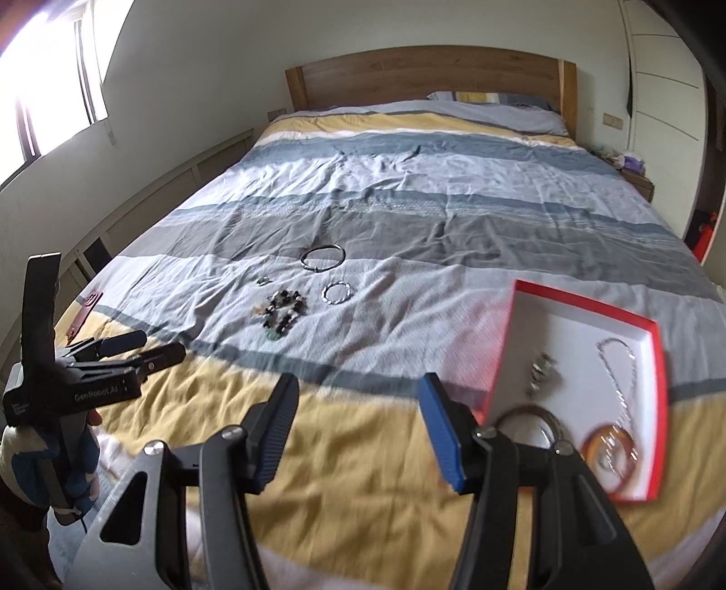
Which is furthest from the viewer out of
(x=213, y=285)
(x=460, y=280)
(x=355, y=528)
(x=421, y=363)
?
(x=213, y=285)

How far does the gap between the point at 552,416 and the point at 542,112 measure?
1559 millimetres

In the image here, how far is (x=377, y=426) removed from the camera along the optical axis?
0.758 feet

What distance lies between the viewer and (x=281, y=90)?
1497 millimetres

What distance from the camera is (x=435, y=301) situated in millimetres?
329

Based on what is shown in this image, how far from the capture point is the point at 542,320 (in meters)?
0.271

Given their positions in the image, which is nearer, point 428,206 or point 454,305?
point 454,305

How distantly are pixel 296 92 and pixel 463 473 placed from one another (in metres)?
2.094

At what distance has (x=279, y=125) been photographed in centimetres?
128.3

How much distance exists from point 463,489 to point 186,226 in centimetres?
82.9

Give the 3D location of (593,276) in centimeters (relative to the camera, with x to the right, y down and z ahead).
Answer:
(34.4, -4.3, 30.0)

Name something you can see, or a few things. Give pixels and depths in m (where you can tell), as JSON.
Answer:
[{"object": "wooden headboard", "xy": [431, 75], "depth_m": 1.178}, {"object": "red-brown tag", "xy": [84, 313]}, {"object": "chain necklace", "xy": [620, 377]}, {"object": "small charm", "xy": [542, 370], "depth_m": 0.233}, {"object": "window", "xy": [41, 91]}, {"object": "amber bangle", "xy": [608, 447]}]

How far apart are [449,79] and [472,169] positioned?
111.3 cm

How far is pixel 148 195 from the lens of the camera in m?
1.141

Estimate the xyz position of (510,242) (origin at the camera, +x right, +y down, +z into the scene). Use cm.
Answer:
(24.2, -10.2, 39.1)

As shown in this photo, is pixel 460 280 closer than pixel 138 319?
Yes

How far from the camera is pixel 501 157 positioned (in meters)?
0.711

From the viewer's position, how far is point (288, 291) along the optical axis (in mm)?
382
